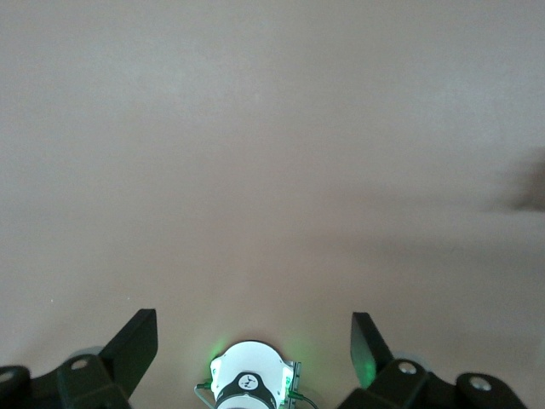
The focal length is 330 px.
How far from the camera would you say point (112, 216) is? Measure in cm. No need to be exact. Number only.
66
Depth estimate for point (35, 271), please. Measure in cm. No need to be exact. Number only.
71
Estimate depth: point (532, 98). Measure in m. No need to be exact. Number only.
0.56
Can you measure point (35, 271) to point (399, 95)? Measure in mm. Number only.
820
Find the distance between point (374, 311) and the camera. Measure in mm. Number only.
676
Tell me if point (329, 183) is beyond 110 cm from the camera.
No.
